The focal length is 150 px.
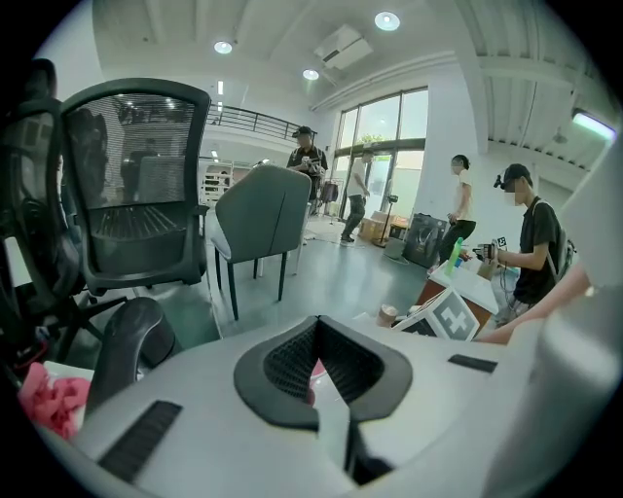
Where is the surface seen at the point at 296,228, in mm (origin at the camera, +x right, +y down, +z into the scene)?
(-87, -95, 732)

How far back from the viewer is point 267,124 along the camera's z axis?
3.64 meters

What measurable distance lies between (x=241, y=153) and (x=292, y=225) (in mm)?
4727

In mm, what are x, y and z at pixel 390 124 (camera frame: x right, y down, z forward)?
(2018, -3228, 2909)

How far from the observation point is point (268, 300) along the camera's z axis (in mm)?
956

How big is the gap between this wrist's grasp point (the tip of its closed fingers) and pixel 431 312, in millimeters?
113

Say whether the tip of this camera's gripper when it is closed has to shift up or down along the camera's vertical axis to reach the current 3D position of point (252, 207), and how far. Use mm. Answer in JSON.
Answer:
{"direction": "up", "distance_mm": 200}

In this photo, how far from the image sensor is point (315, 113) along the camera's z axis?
4.20m

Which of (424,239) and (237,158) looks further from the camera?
(237,158)

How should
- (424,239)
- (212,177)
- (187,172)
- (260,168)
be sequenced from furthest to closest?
(212,177), (424,239), (260,168), (187,172)

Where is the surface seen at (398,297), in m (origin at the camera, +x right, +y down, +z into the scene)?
(0.801, 0.476, 1.235)

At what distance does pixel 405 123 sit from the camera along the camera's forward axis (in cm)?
262.3

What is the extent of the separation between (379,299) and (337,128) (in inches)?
207.89

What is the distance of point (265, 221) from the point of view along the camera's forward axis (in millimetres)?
581

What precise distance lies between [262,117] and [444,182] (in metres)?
5.09

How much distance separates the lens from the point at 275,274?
127.2cm

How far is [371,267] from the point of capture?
1.76m

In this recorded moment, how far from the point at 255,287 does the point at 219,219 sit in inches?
27.49

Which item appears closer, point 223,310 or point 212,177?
point 223,310

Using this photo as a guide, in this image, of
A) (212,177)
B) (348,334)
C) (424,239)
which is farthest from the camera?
(212,177)

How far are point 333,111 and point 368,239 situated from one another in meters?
4.58

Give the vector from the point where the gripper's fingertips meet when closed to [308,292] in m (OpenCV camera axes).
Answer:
(-0.052, 0.304, 1.014)

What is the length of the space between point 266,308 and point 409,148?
13.767 ft

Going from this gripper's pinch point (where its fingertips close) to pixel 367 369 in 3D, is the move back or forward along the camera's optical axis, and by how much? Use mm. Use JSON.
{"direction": "back", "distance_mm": 49}

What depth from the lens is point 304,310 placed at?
0.93 metres

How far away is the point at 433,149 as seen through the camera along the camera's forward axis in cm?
221.5

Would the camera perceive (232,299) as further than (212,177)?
No
